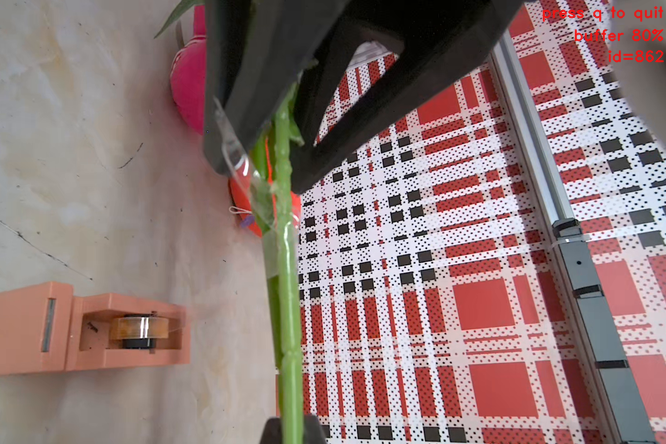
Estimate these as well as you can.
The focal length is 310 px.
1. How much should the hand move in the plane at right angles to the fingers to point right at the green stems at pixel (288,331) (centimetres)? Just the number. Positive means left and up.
[+0.1, +3.9]
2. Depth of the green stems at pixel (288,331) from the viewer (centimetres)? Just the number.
7.9
